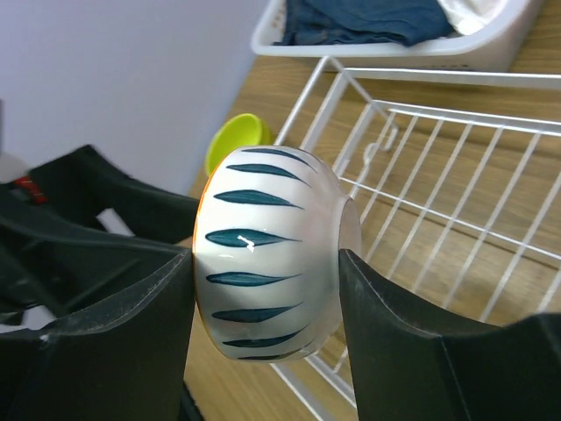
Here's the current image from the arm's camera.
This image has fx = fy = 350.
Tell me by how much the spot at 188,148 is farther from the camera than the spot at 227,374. 25 cm.
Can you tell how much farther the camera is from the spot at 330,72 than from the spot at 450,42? 25 cm.
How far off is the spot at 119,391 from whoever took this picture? 7 cm.
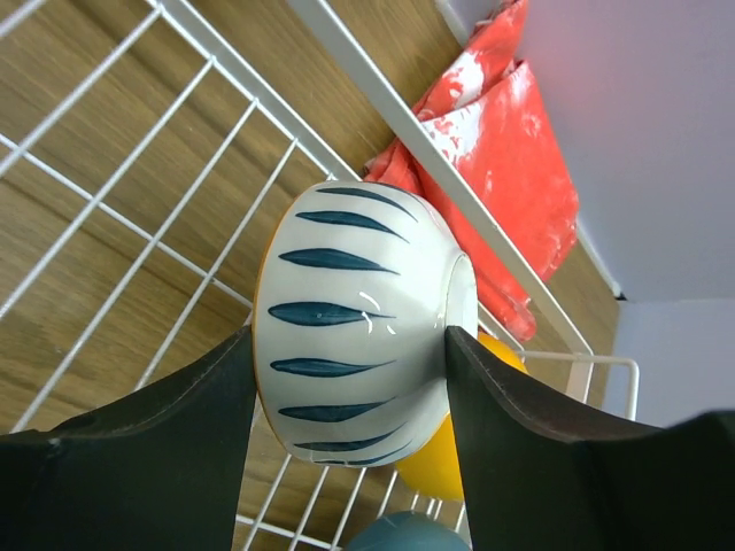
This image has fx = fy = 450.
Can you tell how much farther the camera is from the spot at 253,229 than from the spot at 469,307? 9 cm.
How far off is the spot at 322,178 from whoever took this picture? 30 cm.
